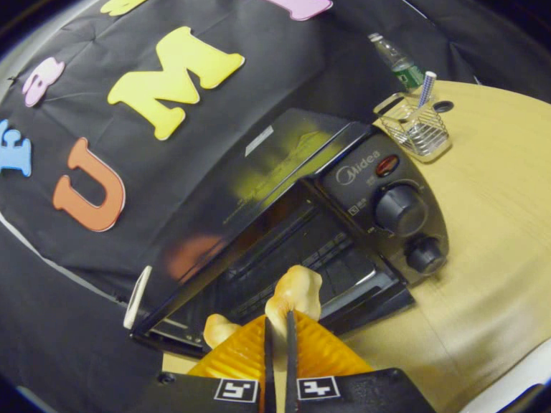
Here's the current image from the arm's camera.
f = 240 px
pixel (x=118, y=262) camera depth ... 61 centimetres
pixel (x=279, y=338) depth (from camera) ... 11 centimetres
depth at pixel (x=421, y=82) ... 35 centimetres
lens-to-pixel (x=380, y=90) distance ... 55 centimetres
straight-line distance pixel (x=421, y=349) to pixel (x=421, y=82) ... 54 centimetres
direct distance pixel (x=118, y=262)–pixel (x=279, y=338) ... 74 centimetres
